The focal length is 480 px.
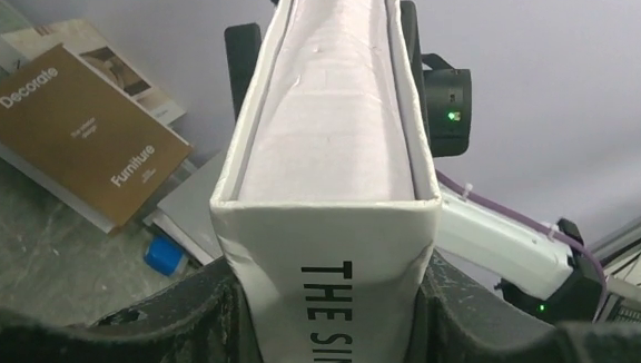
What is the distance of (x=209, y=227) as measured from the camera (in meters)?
0.69

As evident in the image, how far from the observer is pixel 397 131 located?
0.11 metres

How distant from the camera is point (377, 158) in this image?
98mm

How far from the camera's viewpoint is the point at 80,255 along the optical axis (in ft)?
1.97

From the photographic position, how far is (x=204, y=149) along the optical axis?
0.85 metres

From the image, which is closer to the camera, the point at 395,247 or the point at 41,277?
the point at 395,247

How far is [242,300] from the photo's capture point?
9.6 cm

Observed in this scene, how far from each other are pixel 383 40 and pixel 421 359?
8.8cm

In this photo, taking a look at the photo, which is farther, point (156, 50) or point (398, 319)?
point (156, 50)

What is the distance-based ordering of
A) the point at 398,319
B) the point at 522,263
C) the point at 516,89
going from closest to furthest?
the point at 398,319, the point at 522,263, the point at 516,89

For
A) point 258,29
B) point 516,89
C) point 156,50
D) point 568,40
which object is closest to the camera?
point 258,29

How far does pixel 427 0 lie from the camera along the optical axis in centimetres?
63.7

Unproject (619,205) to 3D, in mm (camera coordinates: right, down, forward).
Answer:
(454, 37, 689)

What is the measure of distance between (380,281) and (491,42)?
62.1 centimetres

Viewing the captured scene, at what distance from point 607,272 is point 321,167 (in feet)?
2.47

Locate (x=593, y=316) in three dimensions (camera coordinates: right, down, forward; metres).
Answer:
(0.256, 0.127, 0.428)

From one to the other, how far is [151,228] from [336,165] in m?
0.63

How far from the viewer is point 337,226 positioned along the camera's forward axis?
89mm

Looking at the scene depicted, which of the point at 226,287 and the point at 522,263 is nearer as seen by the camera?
the point at 226,287

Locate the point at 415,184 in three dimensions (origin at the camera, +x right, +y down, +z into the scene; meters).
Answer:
(0.019, 0.001, 0.092)

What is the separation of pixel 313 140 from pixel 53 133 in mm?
609

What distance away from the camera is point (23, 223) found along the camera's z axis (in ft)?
1.91

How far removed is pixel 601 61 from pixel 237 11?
1.709ft
